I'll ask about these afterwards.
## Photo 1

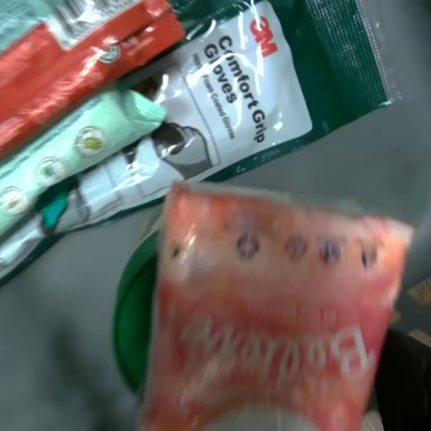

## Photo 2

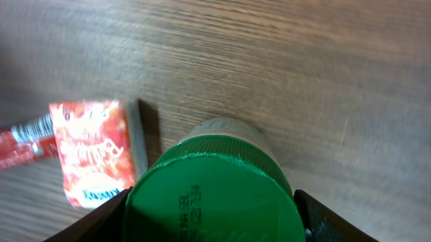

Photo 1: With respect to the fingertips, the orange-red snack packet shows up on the right side of the frame.
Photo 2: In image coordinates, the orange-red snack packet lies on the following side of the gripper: left.
